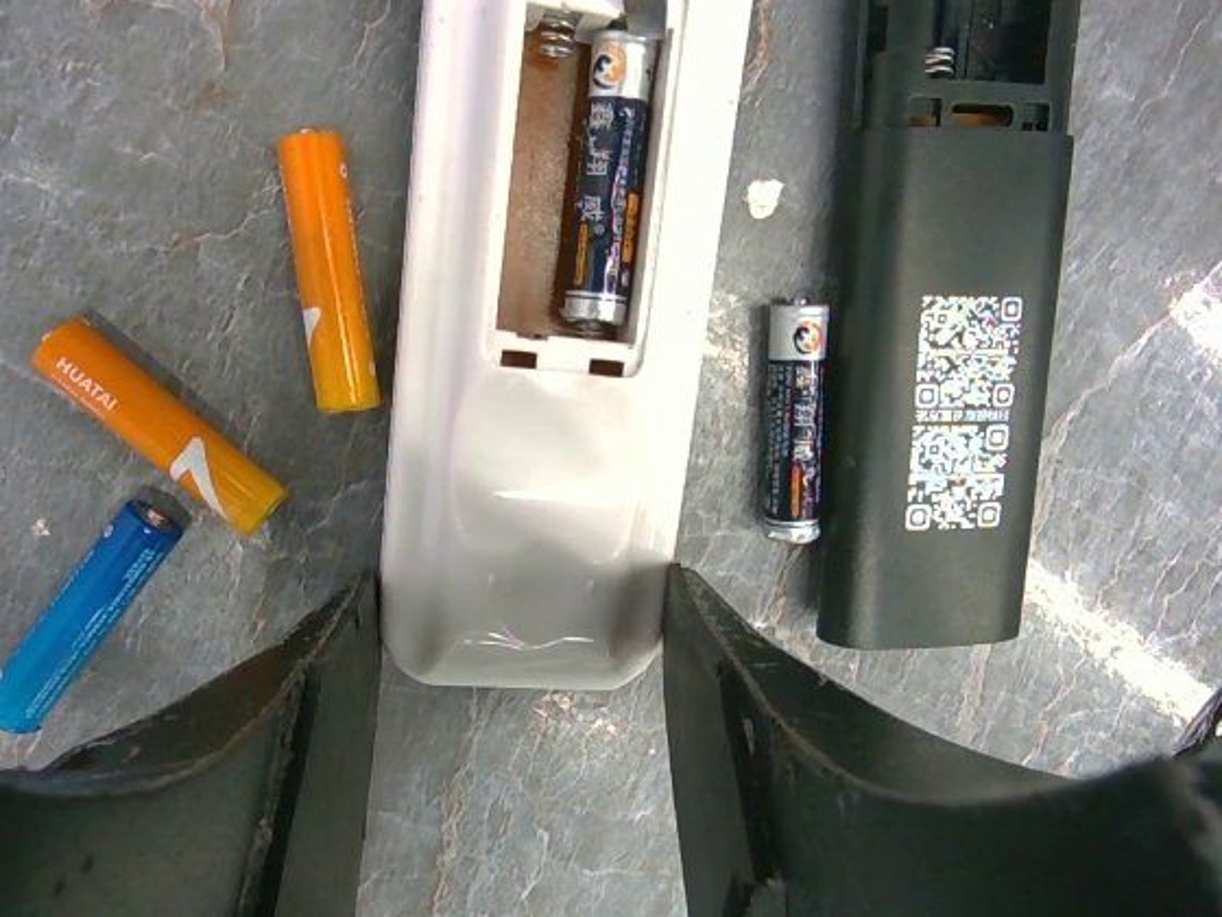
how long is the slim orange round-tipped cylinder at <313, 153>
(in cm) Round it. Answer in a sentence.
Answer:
The estimate for the length of the slim orange round-tipped cylinder at <313, 153> is 4 cm.
